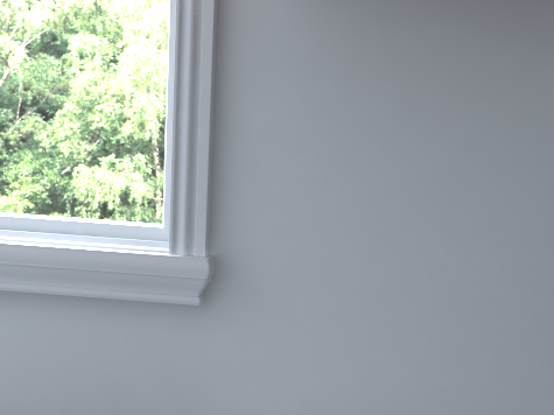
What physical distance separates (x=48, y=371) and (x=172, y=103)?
596 millimetres

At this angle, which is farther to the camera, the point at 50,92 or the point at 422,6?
the point at 50,92

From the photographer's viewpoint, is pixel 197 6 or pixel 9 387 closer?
pixel 197 6

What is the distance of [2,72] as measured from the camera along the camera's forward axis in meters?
14.1

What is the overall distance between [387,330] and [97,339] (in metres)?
0.58

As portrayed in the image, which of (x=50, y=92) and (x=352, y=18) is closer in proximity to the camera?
(x=352, y=18)

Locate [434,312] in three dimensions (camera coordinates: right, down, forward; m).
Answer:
(0.31, 0.21, 2.00)

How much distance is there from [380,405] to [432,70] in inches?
26.0

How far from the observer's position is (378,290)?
2.01 m

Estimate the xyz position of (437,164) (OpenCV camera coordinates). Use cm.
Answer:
(31, -8, 197)

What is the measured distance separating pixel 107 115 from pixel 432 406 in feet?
41.4

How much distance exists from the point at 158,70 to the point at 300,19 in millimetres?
12558

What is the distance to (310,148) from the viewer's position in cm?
201

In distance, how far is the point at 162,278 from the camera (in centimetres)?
204

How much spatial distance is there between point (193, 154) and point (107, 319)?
0.38 metres

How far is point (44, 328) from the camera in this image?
2130mm

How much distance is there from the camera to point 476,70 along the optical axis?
195 cm

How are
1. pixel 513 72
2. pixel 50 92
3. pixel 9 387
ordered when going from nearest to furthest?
pixel 513 72 → pixel 9 387 → pixel 50 92

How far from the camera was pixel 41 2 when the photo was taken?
14284 millimetres

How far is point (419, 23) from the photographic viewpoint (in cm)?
196

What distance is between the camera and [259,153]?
2030 millimetres

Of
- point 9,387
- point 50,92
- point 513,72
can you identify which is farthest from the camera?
point 50,92

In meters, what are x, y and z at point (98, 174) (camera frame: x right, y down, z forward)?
(-2.35, -0.42, 14.20)
